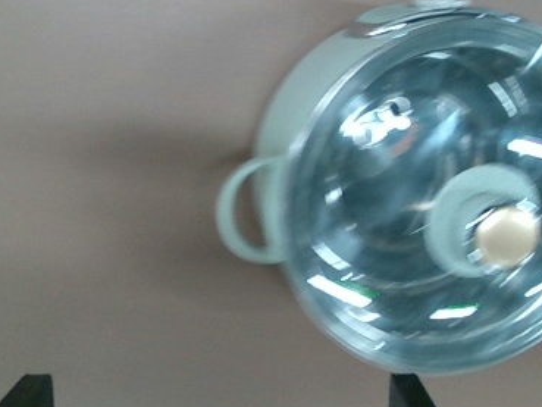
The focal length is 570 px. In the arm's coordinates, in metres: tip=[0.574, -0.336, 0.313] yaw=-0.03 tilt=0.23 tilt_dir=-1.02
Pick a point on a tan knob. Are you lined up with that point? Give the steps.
Tan knob: pixel (510, 229)
Where the gripper would land: (195, 142)
Error right in the image ≈ 0.162 m
Error up in the image ≈ -0.012 m
Image right, in the arm's axes = (cos(yaw), sin(yaw)) = (cos(-0.03), sin(-0.03)) = (1.000, -0.030)
Image up, in the arm's axes = (-sin(yaw), cos(yaw)) = (0.030, 1.000)
Move = error right * image right + error up * image up = 0.162 * (1.000, -0.030) + (-0.012) * (0.030, 1.000) = (0.162, -0.017) m
New position = tip + move = (0.574, -0.336) + (0.162, -0.017) = (0.736, -0.353) m
Length of the move = sqrt(0.162^2 + (-0.017)^2) = 0.163 m
Lined up (within 0.02 m)? 0.163 >= 0.02, so no
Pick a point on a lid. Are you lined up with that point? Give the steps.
Lid: pixel (461, 182)
Where the gripper would land: (195, 142)
Error right in the image ≈ 0.145 m
Error up in the image ≈ 0.007 m, ignoring height (the point only appears below the landing spot because of the viewpoint)
Image right, in the arm's axes = (cos(yaw), sin(yaw)) = (cos(-0.03), sin(-0.03)) = (1.000, -0.030)
Image up, in the arm's axes = (-sin(yaw), cos(yaw)) = (0.030, 1.000)
Move = error right * image right + error up * image up = 0.145 * (1.000, -0.030) + 0.007 * (0.030, 1.000) = (0.145, 0.003) m
New position = tip + move = (0.574, -0.336) + (0.145, 0.003) = (0.719, -0.333) m
Length of the move = sqrt(0.145^2 + 0.003^2) = 0.145 m
Lined up (within 0.02 m)? 0.145 >= 0.02, so no
